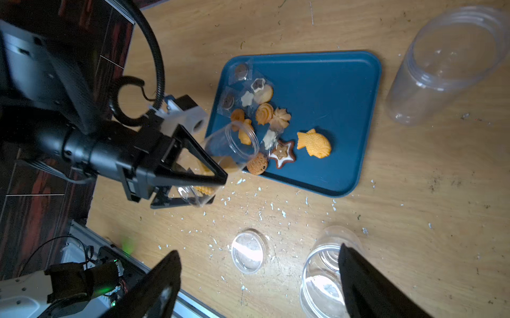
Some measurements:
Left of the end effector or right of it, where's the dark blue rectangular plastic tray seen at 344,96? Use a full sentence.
To line up with the dark blue rectangular plastic tray seen at 344,96, the gripper must shift right.
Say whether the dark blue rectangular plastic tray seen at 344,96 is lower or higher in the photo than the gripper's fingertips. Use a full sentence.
In the photo, the dark blue rectangular plastic tray seen at 344,96 appears higher than the gripper's fingertips.
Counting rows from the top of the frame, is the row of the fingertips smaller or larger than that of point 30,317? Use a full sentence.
The row number is smaller for the fingertips.
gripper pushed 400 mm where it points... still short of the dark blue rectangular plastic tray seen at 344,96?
no
